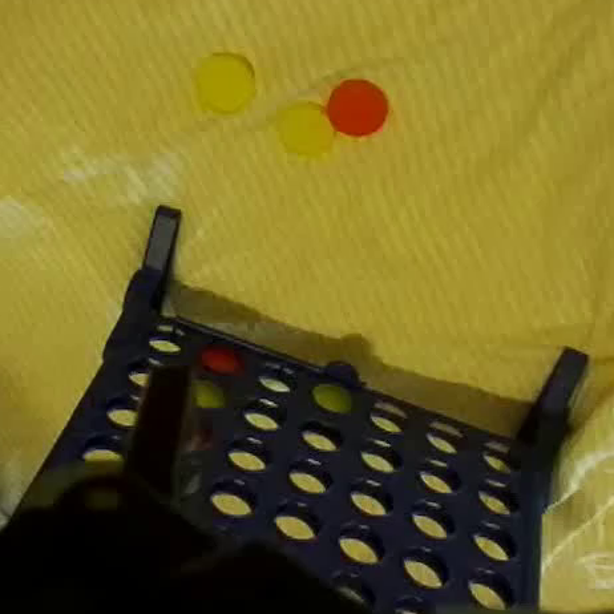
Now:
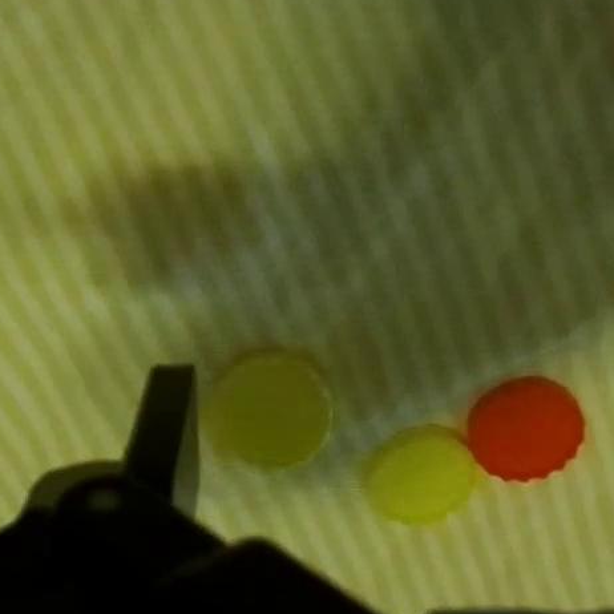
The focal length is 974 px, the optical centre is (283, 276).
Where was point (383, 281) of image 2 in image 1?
[279, 20]
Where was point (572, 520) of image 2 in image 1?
[389, 163]
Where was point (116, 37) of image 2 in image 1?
out of view
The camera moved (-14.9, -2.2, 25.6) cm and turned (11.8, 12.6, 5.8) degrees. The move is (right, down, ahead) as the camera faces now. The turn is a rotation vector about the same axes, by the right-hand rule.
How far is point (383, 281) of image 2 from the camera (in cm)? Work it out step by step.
Match in image 1: (279, 20)
Lens distortion: small
With the camera's turn undone = (279, 20) rotated by (-11.8, -12.6, -5.8) degrees = (48, 235)
Parallax in x = 48 − 383 = -335 px
Pixels from centre = 48 − 283 = -235 px
Depth = (focal length × move right − pixels from centre × move ahead) / parallax = (974 × (-14.9) − (-235) × 25.6) / (-335) = (-14512.6 − (-6016)) / (-335) = -8496.6 / (-335) = 25.4 cm
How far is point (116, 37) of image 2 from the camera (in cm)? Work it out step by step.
Match in image 1: out of view, so can't triangulate
Depth ≈ 22.8 cm
